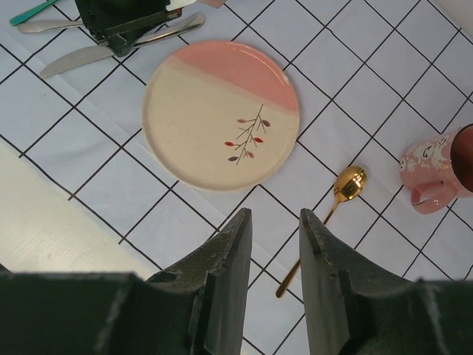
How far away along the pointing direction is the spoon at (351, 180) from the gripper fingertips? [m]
0.191 m.

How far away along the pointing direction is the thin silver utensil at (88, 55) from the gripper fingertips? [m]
0.308 m.

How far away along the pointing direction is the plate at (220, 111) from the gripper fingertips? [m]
0.262 m.

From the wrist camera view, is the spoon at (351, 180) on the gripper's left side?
No.

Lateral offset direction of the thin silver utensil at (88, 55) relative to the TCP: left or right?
Left.

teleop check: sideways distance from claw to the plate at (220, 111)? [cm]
Left by 7.7 cm.

